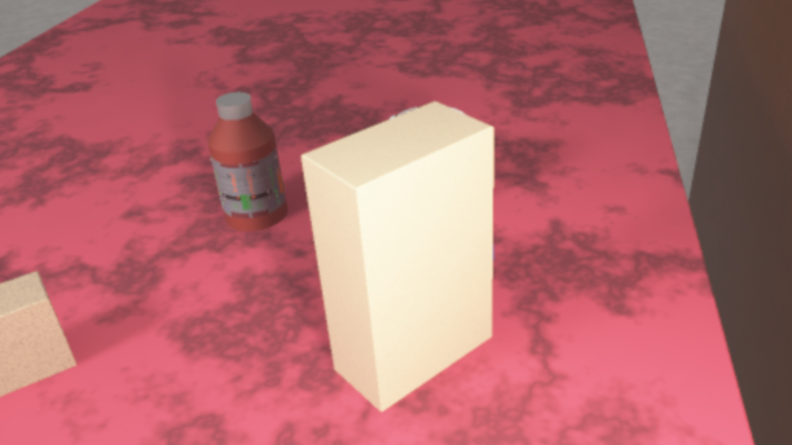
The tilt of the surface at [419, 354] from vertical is 0 degrees.
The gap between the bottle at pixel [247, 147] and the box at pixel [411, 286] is 20 cm.
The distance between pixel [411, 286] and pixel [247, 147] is 26 cm.
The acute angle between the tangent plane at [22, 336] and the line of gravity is 0 degrees.
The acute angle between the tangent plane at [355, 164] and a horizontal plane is 0 degrees.
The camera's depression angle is 34 degrees.
